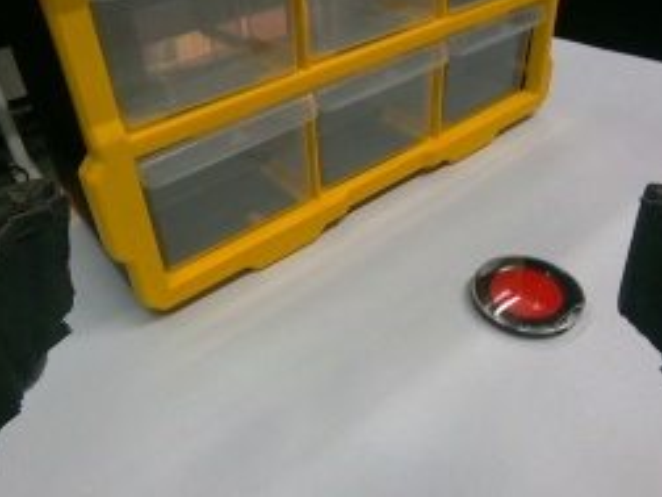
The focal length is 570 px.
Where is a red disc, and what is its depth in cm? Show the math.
Position in the image: (526, 293)
Endpoints: (489, 293), (560, 293)
Span in the image = 560 - 489 = 71 px
True span ≈ 4.0 cm
Distance from the camera = focal length × true span / span in the image = 570 × 4.0 / 71 = 32.1 cm
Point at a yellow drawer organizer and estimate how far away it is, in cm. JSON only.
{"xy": [300, 27], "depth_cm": 33.0}
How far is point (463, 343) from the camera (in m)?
0.313
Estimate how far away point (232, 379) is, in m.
0.305
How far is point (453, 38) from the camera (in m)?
0.408
